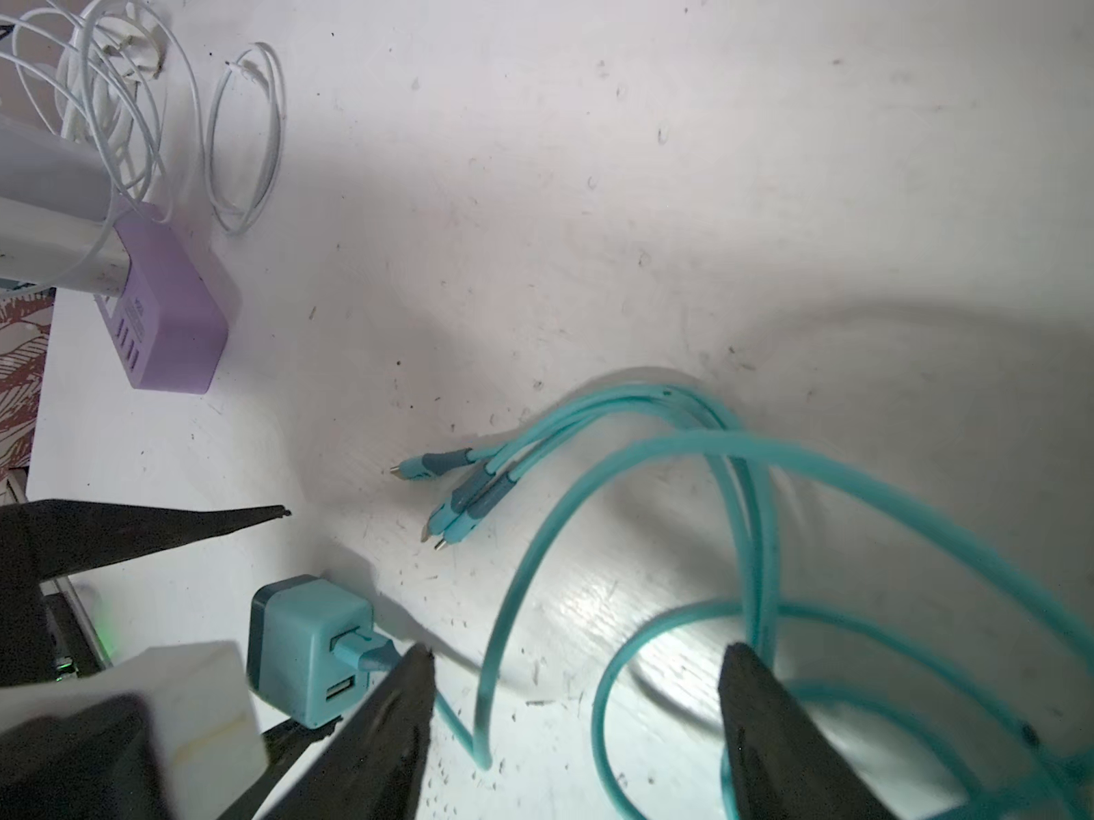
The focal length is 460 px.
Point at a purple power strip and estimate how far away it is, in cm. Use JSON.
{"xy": [166, 319], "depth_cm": 24.1}
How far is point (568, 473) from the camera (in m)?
0.146
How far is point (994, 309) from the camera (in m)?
0.096
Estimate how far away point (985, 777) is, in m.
0.094
